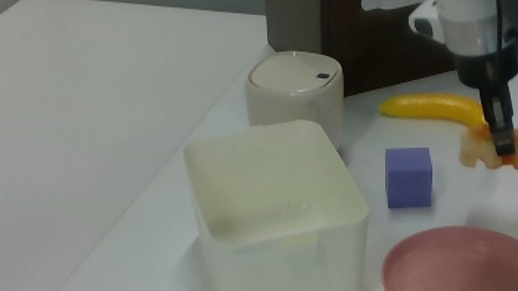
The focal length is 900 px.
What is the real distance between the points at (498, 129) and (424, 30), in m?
0.145
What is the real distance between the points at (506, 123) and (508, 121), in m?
0.002
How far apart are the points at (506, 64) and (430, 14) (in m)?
0.105
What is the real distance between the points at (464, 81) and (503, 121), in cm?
6.6
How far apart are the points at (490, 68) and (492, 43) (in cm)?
3.9
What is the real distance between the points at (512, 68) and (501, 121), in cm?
6.3
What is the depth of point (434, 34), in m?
1.048
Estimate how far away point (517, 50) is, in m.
1.037
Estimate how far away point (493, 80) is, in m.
1.040
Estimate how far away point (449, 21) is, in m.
0.996
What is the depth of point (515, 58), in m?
1.036
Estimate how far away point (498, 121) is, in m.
1.058
